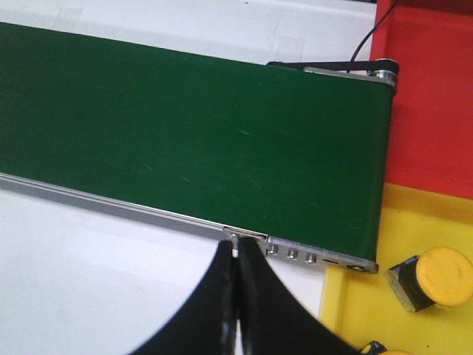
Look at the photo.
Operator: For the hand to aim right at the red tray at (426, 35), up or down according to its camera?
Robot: up
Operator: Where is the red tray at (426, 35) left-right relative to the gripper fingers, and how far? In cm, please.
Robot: right by 20.8 cm
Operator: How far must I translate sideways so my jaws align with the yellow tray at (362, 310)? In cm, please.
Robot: right by 10.3 cm
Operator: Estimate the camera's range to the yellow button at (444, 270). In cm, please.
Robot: approx. 24.3 cm
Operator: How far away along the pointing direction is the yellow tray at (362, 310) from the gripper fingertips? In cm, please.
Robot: approx. 14.9 cm
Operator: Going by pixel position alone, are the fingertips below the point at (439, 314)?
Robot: no
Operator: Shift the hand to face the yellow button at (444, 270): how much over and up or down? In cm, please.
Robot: right by 13.6 cm / down by 7.7 cm
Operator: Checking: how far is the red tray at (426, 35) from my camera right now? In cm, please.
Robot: approx. 40.9 cm
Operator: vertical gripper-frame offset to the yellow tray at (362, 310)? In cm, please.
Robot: down by 14.7 cm
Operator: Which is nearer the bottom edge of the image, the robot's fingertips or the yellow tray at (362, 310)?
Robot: the yellow tray at (362, 310)
